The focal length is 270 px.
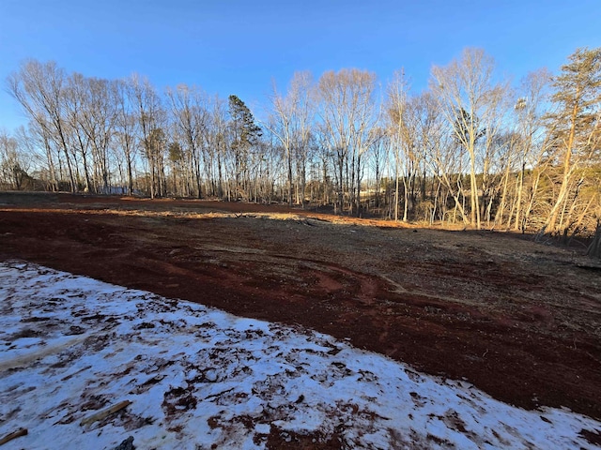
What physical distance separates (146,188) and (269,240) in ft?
152

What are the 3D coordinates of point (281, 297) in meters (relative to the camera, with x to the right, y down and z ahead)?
(-0.43, 1.61, 5.86)

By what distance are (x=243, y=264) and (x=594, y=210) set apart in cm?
2289

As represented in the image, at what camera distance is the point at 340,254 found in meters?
10.4

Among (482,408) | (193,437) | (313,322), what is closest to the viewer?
(193,437)

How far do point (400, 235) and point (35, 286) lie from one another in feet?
51.8

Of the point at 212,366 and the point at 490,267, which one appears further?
the point at 490,267

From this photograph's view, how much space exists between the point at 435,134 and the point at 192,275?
28.8 m

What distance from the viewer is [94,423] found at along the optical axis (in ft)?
7.03

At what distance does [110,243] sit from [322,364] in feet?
28.4

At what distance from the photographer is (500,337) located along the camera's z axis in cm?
475

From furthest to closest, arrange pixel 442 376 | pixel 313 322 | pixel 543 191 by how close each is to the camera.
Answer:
1. pixel 543 191
2. pixel 313 322
3. pixel 442 376

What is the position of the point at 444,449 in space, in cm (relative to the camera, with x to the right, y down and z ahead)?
(122, 191, 225)

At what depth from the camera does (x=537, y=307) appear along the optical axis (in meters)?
6.13

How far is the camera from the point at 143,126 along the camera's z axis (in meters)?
35.5

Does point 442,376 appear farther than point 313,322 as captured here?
No

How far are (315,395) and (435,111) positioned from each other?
3114 centimetres

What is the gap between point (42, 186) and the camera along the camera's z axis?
1719 inches

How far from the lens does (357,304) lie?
578 cm

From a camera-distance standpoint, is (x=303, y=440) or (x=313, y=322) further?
(x=313, y=322)

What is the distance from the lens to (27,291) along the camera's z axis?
4707 millimetres

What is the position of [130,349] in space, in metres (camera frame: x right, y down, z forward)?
(-2.13, 1.56, 3.33)

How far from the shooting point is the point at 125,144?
37781mm
